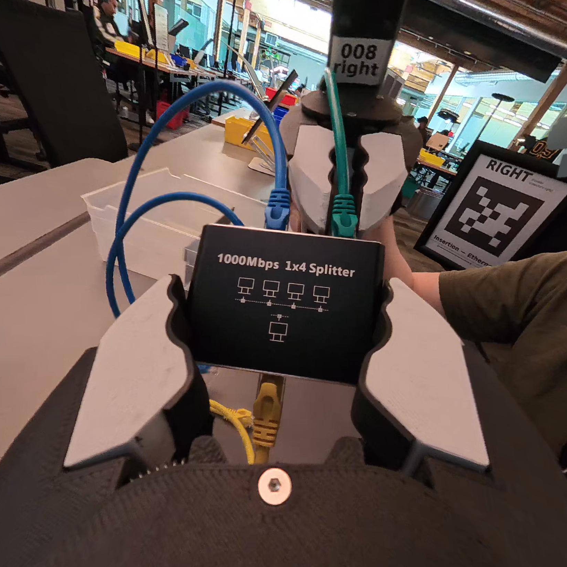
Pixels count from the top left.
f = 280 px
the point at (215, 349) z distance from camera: 4.6 in
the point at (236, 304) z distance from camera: 4.7 in
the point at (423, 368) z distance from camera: 3.0 in
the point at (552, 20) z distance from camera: 176.2 in
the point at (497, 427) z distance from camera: 2.4 in
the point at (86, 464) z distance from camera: 2.2 in
